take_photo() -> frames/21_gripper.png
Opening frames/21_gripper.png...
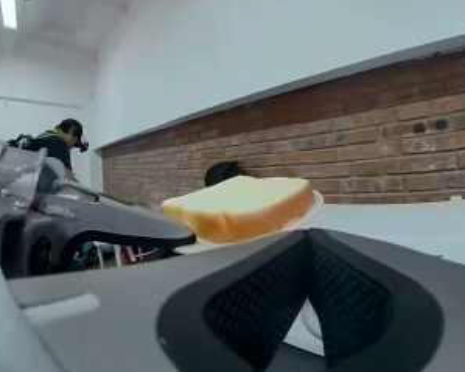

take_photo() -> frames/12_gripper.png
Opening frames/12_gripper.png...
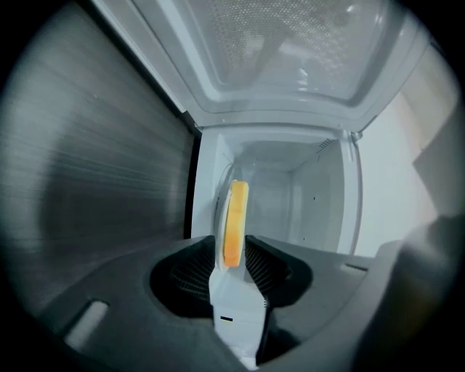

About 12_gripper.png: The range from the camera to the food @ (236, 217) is 0.12 m.
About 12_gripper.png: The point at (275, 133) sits 0.14 m from the camera.
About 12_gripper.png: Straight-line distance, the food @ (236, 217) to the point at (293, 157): 0.20 m.
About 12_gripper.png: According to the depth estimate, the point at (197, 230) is 0.14 m from the camera.
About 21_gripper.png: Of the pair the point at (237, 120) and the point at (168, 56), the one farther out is the point at (168, 56).
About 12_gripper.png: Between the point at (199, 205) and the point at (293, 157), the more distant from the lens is the point at (293, 157).
